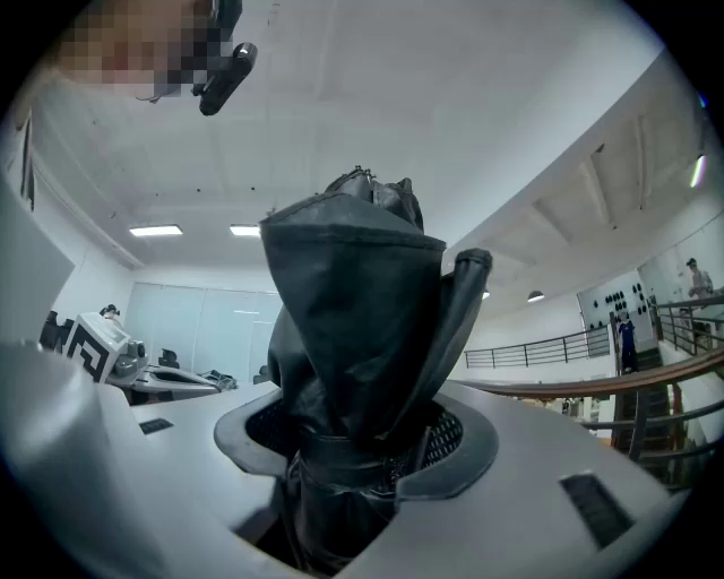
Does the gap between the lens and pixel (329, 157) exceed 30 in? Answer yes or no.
Yes.
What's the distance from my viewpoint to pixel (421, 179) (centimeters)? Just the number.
183.1
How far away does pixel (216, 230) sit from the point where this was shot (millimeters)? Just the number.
2839
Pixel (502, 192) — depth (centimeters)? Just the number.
88.6
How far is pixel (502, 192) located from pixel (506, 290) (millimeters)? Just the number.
6456
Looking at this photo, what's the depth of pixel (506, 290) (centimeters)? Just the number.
539.8
